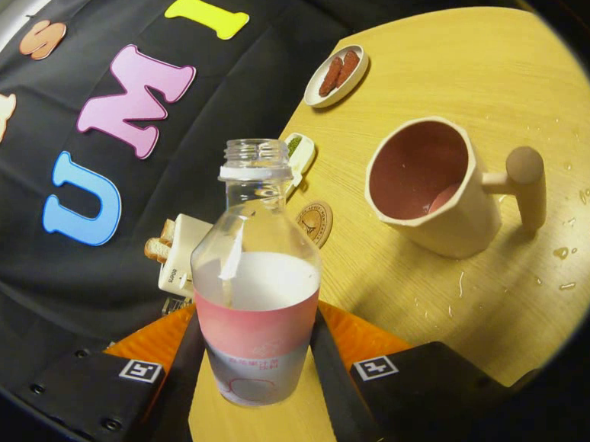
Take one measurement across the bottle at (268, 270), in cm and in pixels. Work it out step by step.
Physical size ~ 5.8 cm
Edge pixels: (192, 278), (321, 265)
Size in pixels = sqrt((321 - 192)**2 + (278 - 265)**2) = 130 px
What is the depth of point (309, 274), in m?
0.103
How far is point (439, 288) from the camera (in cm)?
16.2
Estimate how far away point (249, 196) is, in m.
0.105
